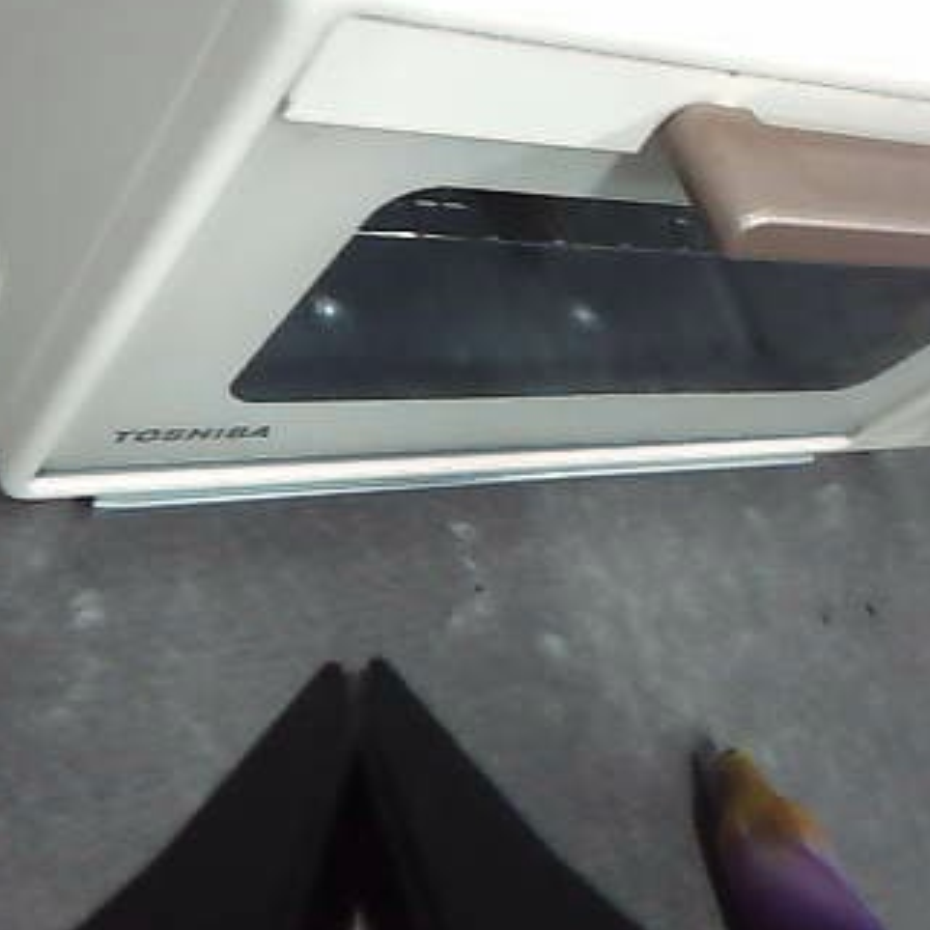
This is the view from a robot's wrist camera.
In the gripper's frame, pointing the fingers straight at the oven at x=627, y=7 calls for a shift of 4 cm right and 5 cm up.
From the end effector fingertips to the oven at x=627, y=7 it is 13 cm.
